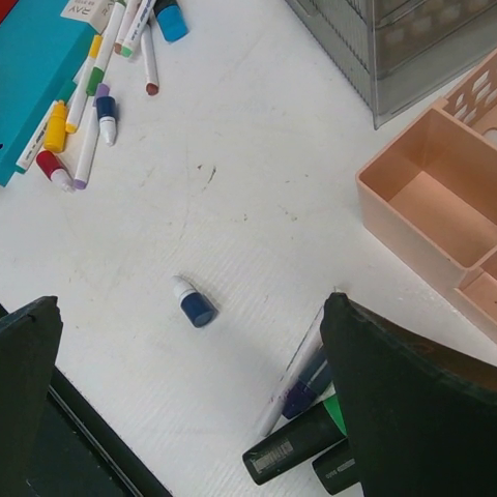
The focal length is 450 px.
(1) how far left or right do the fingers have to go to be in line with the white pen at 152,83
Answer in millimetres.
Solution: left: 42 mm
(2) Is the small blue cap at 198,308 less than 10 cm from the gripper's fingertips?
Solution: no
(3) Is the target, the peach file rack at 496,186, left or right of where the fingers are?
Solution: right
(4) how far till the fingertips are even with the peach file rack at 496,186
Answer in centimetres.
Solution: roughly 12.4 cm
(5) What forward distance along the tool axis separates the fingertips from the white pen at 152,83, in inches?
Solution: roughly 13.6 in
